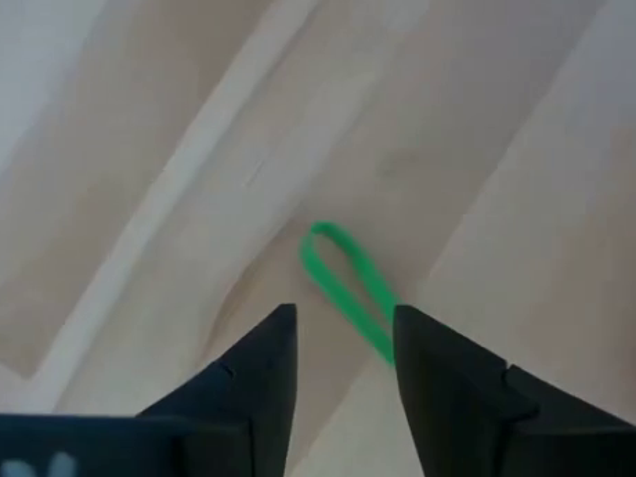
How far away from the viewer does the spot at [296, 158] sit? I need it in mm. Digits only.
151

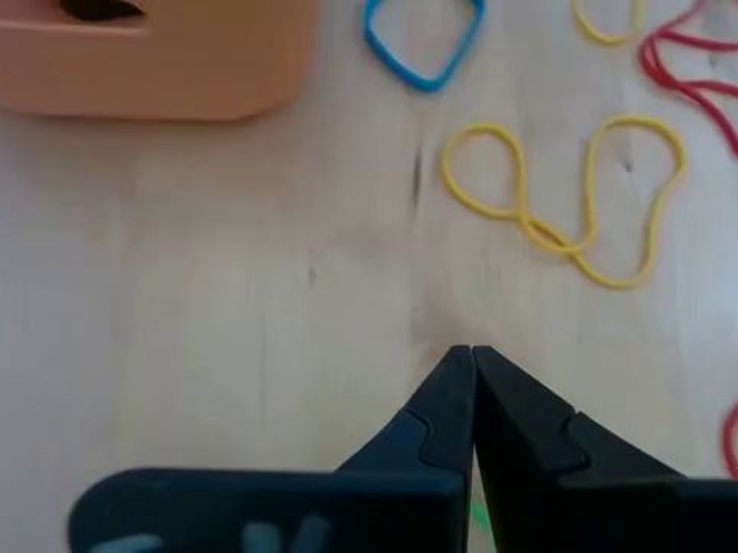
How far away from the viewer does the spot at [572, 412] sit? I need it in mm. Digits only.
71

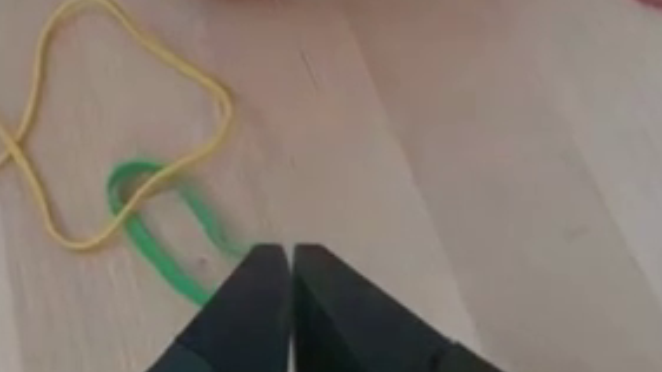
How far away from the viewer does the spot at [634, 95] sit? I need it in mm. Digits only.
242

